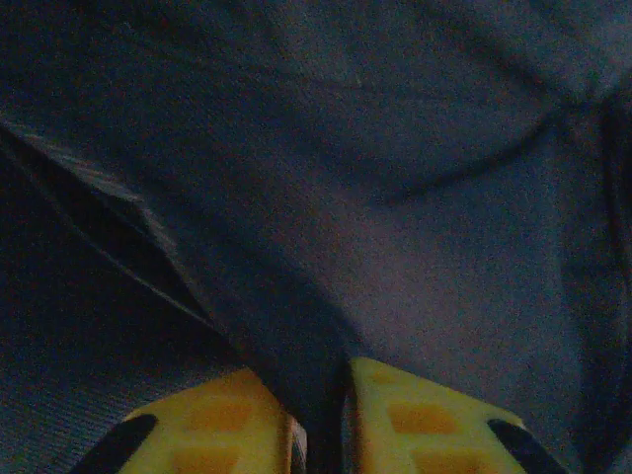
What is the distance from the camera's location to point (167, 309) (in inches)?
3.77

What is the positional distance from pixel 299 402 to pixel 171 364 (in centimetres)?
4.2

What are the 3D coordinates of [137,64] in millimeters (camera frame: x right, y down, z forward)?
(-45, -44, 97)

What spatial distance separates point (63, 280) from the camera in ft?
0.29

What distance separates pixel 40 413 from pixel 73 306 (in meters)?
0.02

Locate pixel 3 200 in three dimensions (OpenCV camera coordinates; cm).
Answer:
(-6.7, -0.8, 8.1)

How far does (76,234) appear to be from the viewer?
0.09 m

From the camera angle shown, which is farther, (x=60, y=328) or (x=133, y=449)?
(x=60, y=328)

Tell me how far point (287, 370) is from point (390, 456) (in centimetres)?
2.5

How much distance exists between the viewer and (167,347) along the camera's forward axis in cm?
9.5

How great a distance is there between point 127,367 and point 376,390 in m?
0.06

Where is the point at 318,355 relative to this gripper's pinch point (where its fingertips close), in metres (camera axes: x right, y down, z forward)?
(-0.001, -0.009, -0.014)

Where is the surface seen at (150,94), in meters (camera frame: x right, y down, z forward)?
(-0.042, -0.036, 0.097)

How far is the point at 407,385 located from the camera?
0.244 feet

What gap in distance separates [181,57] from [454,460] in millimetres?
109

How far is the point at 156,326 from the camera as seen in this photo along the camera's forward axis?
0.10m

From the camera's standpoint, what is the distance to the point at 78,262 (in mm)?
90

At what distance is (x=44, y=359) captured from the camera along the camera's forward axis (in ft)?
0.28

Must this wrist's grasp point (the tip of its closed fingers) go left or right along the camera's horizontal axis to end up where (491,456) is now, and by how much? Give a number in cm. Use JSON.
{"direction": "right", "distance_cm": 2.4}

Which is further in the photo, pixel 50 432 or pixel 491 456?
pixel 50 432

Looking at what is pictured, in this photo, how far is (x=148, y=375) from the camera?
0.307ft

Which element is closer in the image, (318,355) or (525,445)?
(525,445)

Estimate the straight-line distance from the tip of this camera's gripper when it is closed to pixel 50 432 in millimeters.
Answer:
63
